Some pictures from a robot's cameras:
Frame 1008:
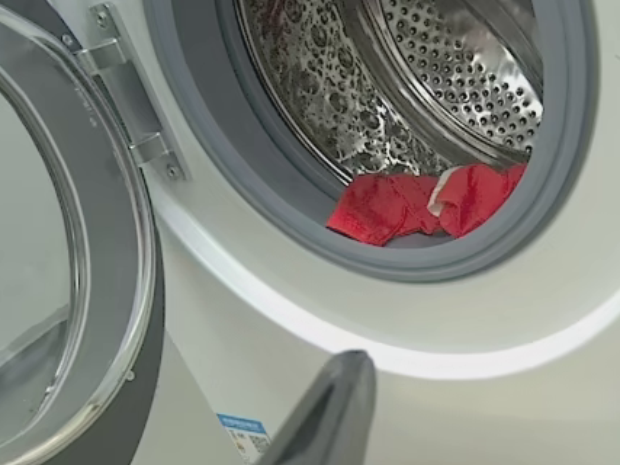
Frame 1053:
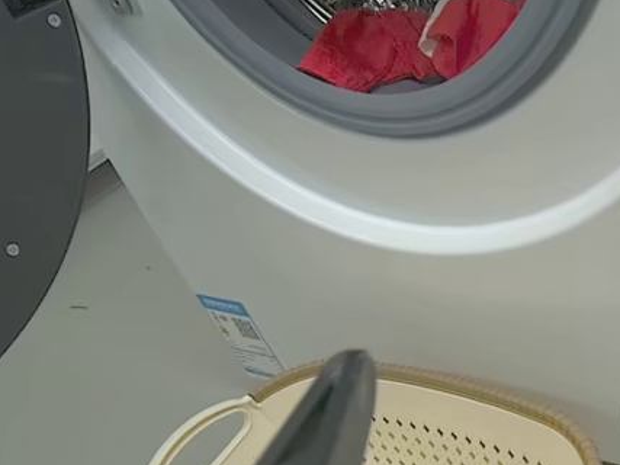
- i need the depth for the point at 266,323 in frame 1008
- 0.539 meters
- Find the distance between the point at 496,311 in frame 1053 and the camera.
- 0.410 meters
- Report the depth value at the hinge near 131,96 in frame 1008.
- 0.489 meters
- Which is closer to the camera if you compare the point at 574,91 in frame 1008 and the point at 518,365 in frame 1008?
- the point at 574,91 in frame 1008
